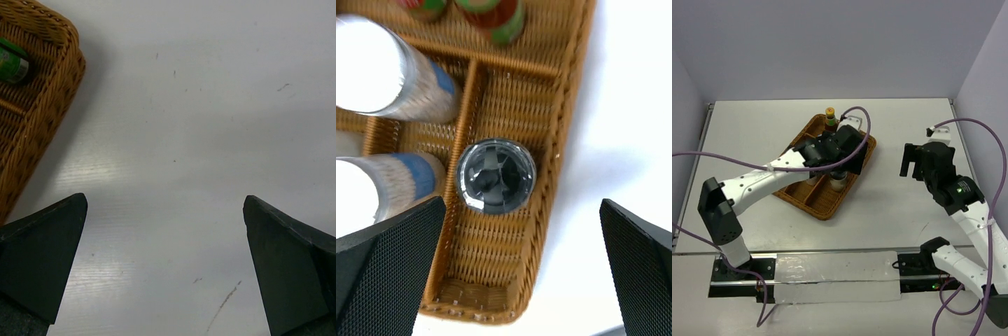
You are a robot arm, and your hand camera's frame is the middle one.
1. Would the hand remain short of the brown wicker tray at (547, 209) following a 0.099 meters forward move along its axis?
nope
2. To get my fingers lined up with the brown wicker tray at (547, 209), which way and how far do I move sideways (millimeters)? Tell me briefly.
Taken left-right from the claw, the brown wicker tray at (547, 209) is located 21 millimeters right.
